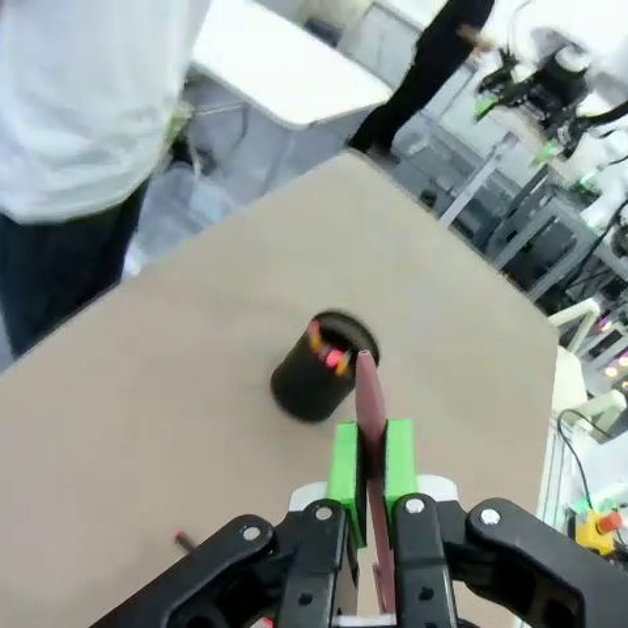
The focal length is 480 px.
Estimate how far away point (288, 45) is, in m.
1.232
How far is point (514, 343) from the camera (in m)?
0.853
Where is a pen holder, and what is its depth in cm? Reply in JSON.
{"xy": [312, 380], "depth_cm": 46.6}
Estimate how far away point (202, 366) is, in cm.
48.2
